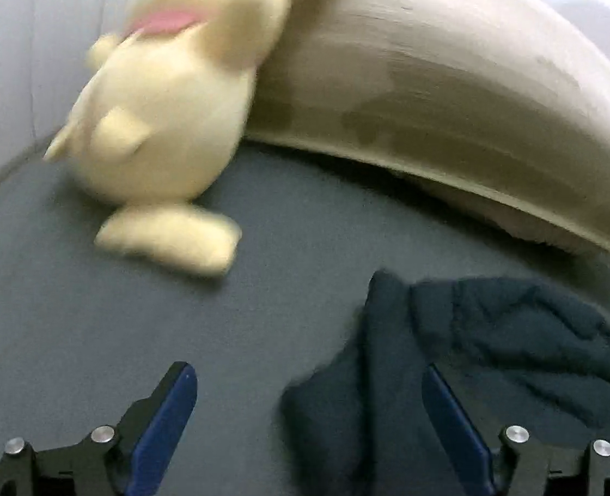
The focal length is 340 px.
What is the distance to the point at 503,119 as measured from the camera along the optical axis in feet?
1.250

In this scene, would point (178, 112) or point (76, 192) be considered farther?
point (76, 192)

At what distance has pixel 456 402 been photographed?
0.283 ft

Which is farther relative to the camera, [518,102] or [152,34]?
[518,102]

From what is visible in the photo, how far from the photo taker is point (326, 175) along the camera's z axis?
45.8cm

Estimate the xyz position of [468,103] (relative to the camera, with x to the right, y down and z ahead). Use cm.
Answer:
(21.7, -19.9, 38.2)

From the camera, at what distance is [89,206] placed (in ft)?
0.940

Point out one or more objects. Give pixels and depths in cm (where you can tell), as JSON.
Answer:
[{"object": "grey-blue bed sheet", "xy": [36, 338], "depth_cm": 17.7}, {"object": "dark teal garment", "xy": [499, 382]}, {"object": "yellow plush toy", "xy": [167, 120], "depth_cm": 23.7}, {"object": "beige headboard", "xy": [445, 66], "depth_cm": 37.0}]

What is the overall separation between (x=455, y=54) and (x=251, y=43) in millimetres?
281

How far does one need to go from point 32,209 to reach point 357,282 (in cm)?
34.7

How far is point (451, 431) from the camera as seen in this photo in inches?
3.30

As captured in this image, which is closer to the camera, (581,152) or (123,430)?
(123,430)

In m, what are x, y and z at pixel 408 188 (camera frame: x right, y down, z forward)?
(0.166, -0.098, 0.516)

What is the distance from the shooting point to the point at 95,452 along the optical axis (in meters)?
0.061

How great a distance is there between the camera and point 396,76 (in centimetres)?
38.5

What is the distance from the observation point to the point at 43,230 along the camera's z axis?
0.812 ft

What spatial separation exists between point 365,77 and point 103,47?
33.3 cm

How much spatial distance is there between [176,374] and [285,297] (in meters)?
0.173
